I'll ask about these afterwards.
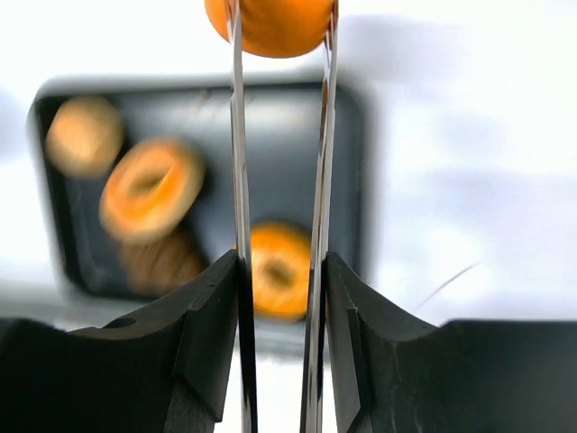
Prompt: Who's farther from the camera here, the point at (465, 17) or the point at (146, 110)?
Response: Farther: the point at (146, 110)

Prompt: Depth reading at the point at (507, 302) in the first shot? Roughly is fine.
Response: 34 centimetres, roughly.

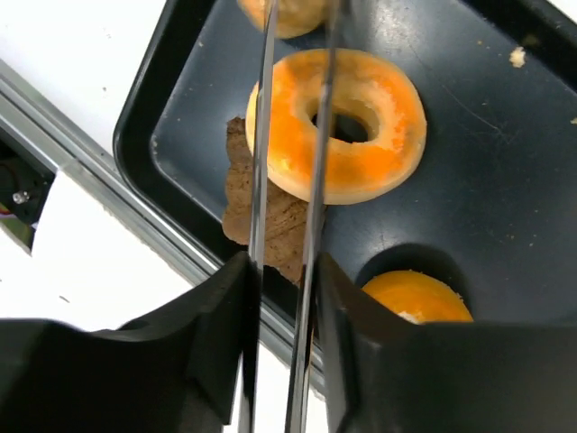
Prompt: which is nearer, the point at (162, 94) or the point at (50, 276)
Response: Closer: the point at (162, 94)

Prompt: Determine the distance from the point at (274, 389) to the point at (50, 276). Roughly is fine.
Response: I get 27 centimetres.

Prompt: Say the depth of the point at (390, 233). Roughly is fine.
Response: The depth is 24 centimetres.

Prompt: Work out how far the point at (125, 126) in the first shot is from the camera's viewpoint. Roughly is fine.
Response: That's 36 centimetres.

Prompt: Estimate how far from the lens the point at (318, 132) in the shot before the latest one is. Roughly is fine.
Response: Close to 33 centimetres.

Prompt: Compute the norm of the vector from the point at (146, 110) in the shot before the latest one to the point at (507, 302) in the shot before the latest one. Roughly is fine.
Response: They're about 40 centimetres apart.

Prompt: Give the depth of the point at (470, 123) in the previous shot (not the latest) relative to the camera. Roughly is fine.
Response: Looks like 30 centimetres.

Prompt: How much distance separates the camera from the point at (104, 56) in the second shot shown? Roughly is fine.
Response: 26 centimetres, roughly.

